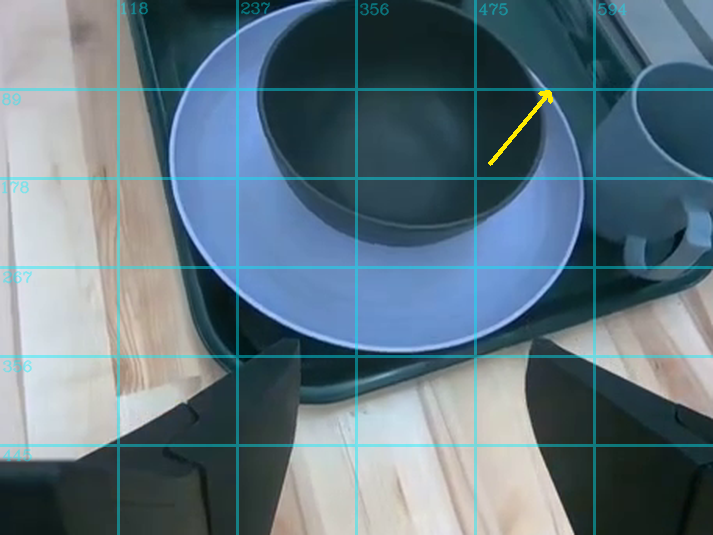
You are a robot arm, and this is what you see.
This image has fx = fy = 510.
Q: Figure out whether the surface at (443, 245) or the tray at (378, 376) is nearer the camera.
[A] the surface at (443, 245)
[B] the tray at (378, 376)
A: B
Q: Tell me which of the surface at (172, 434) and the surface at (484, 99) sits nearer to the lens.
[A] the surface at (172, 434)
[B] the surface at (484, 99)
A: A
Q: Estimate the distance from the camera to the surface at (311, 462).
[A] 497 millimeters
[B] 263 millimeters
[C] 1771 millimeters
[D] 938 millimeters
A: B
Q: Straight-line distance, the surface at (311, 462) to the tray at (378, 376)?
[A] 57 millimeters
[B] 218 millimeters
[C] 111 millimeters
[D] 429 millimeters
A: A
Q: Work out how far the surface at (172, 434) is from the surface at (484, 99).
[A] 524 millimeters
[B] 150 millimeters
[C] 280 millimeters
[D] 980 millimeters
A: C
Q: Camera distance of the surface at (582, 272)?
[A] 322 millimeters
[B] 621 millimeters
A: A
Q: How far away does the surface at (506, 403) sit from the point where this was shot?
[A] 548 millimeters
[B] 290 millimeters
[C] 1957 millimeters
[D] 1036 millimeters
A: B
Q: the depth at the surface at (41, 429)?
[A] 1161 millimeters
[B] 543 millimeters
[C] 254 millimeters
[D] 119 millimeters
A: C
